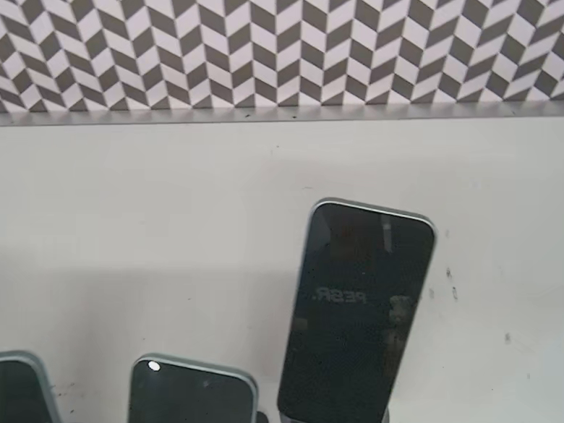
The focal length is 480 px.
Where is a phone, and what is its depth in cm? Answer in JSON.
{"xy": [367, 252], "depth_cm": 27.0}
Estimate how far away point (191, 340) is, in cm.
42.6
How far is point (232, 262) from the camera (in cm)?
46.0
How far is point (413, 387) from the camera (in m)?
0.391
